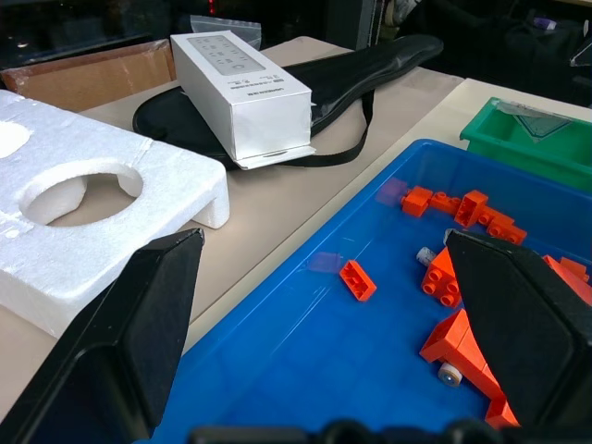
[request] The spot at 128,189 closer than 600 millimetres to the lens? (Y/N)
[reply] Y
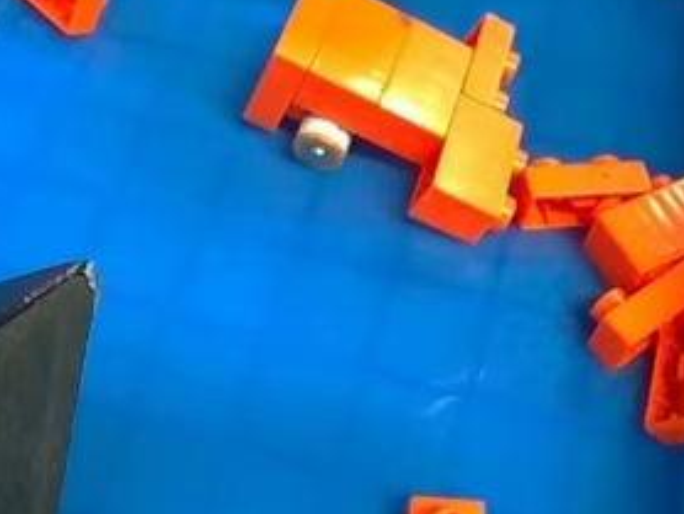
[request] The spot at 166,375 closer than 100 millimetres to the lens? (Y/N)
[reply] N
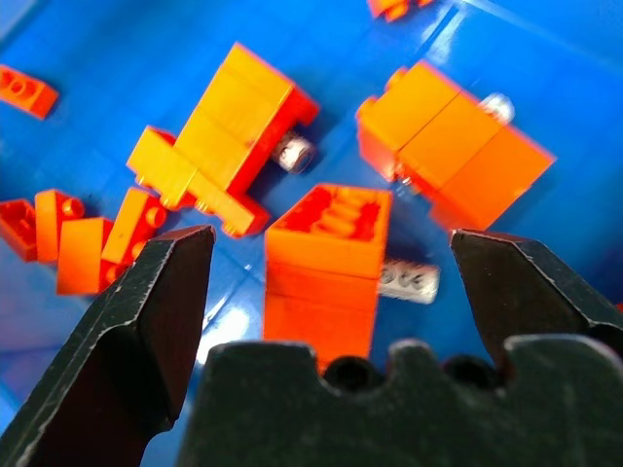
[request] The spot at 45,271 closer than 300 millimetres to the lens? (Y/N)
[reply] Y
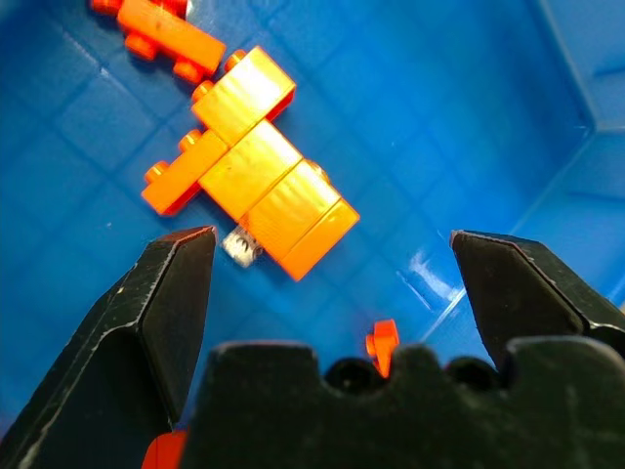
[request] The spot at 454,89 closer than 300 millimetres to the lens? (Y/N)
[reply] Y
